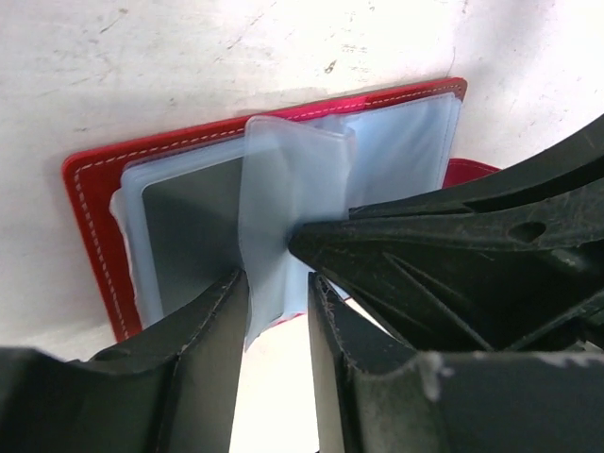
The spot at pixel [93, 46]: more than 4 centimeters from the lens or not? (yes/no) yes
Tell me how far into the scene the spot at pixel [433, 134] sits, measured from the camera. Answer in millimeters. 186 millimeters
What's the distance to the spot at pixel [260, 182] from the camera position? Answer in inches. 5.4 inches
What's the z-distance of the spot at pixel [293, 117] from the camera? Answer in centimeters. 13.7 centimeters
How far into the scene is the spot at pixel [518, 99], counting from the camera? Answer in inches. 8.7 inches
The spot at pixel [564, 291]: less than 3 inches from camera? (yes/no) no
